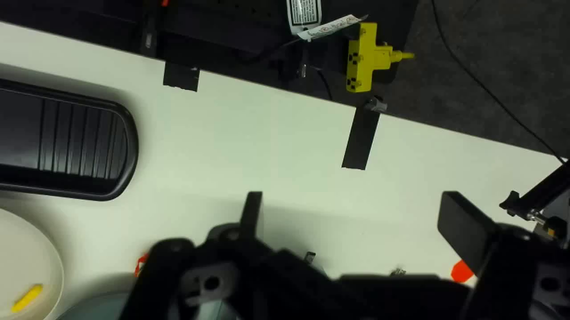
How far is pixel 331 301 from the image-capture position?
0.077 m

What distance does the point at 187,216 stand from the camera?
0.557m

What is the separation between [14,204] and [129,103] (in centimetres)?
22.9

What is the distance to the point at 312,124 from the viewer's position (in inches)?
22.00

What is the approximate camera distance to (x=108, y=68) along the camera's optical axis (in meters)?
0.460

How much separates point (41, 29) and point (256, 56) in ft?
0.938

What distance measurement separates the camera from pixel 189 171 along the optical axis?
0.533 metres

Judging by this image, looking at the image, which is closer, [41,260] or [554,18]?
[41,260]

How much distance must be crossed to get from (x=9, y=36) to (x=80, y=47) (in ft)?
0.267

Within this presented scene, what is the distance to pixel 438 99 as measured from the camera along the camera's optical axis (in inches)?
59.26

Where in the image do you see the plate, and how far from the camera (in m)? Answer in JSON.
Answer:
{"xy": [26, 248], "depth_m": 0.504}

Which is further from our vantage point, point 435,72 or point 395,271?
point 435,72

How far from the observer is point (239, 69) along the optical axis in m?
0.507

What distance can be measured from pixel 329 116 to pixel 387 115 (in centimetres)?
11.2

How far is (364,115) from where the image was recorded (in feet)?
1.894

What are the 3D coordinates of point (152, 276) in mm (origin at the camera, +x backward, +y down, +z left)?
(-93, 33, 38)

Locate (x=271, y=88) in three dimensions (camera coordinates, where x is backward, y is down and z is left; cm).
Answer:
(-52.1, -11.6, 2.4)

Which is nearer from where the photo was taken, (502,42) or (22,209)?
(22,209)
